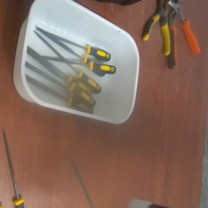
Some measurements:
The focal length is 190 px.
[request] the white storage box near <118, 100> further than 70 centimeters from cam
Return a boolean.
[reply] false
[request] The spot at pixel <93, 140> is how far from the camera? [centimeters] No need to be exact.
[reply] approximately 43 centimeters
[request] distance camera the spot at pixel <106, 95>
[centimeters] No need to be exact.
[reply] approximately 45 centimeters
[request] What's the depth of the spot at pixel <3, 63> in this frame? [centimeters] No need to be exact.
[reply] approximately 29 centimeters
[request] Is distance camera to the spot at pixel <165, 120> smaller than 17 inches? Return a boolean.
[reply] false
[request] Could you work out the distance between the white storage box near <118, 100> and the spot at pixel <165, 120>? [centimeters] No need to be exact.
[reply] approximately 25 centimeters
